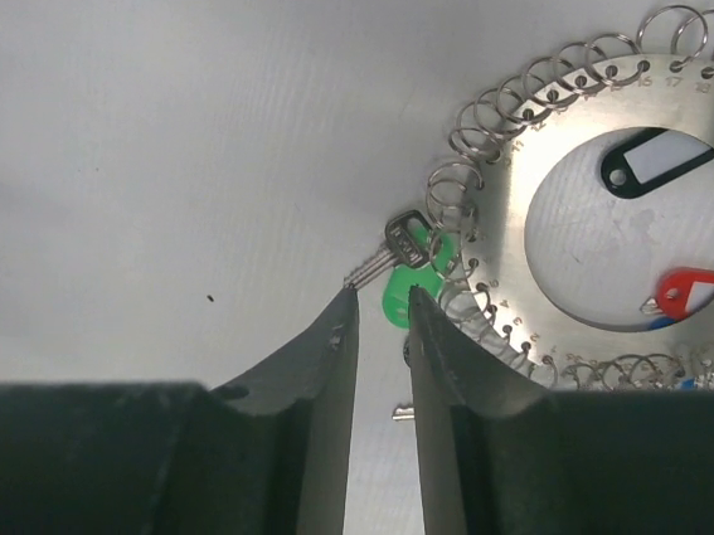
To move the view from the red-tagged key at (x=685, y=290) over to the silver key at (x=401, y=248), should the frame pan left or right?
Left
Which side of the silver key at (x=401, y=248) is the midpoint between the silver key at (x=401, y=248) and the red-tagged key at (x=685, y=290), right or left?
Right
